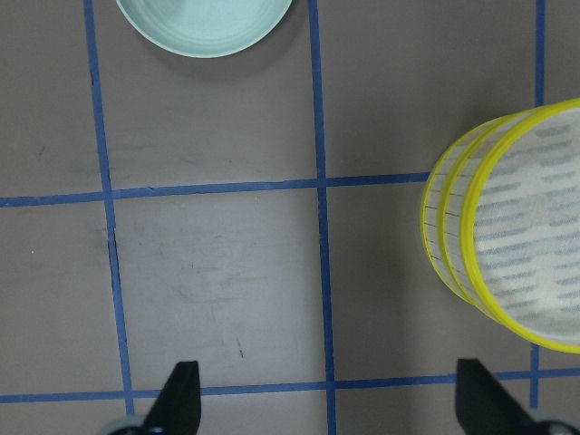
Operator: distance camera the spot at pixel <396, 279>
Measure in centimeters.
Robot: Approximately 48.0 centimeters.
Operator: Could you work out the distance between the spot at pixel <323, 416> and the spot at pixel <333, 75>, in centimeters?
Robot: roughly 39.4 centimeters
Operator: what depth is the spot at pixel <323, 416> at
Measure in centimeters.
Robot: About 49.9 centimeters from the camera.
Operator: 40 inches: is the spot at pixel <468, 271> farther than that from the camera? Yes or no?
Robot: No.
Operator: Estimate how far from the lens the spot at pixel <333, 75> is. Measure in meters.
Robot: 0.455 meters from the camera.
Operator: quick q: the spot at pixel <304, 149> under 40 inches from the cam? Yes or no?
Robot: Yes.
